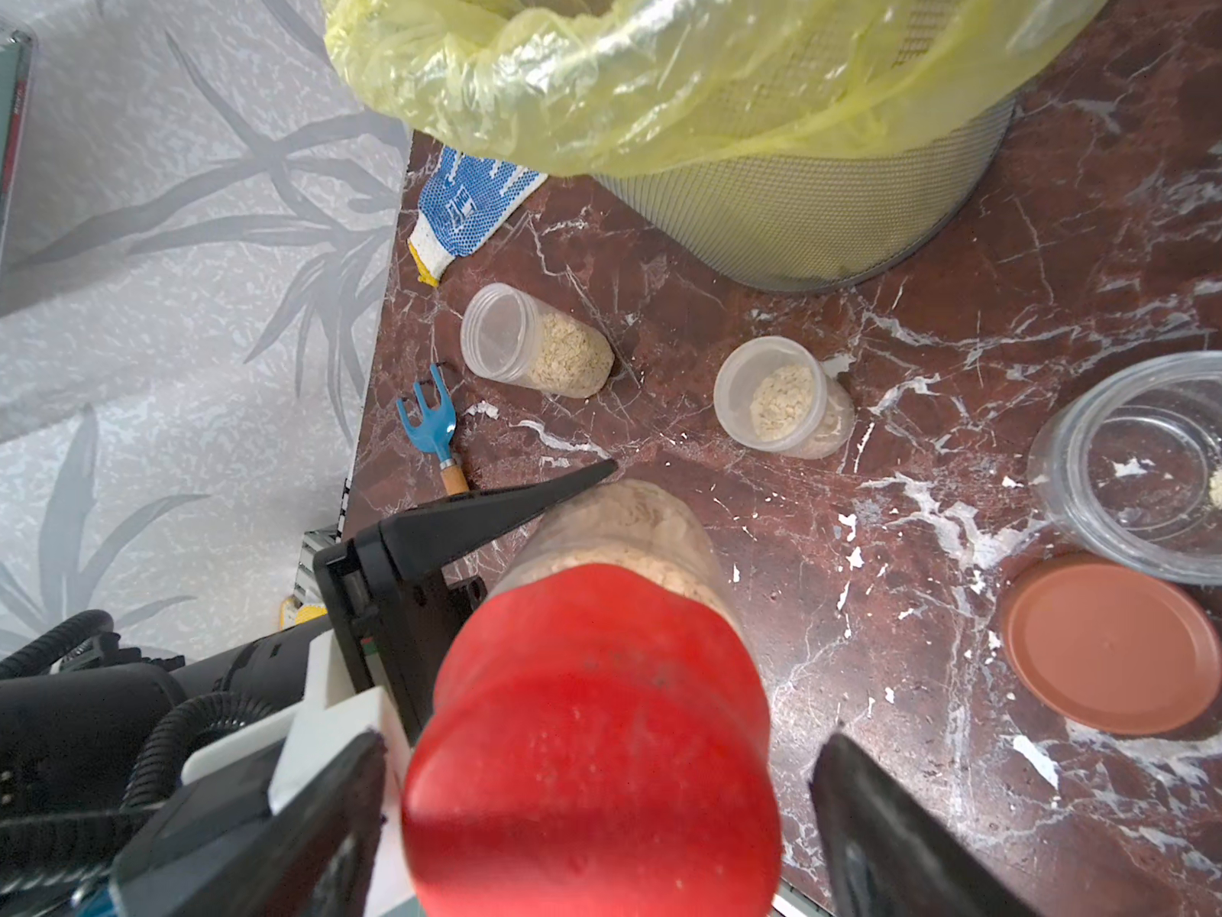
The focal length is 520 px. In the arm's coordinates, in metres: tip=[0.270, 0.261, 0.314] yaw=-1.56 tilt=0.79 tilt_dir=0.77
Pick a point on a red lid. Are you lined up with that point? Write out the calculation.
Red lid: at (593, 793)
Spot straight below the gripper: (598, 756)
Gap right in the picture ~ 0.010 m
Gap up in the picture ~ 0.004 m
Picture right, in the arm's axes = (cos(yaw), sin(yaw)) = (cos(-1.56), sin(-1.56)) = (0.011, -1.000)
Picture up, in the arm's axes = (-sin(yaw), cos(yaw)) = (1.000, 0.011)
Move = gap right * picture right + gap up * picture up = 0.010 * (0.011, -1.000) + 0.004 * (1.000, 0.011) = (0.004, -0.010) m
New position = tip + move = (0.270, 0.261) + (0.004, -0.010) = (0.274, 0.251) m
Distance to move = sqrt(0.004**2 + (-0.010)**2) = 0.011 m
Lined up (within 0.02 m)? 0.011 < 0.02, so yes
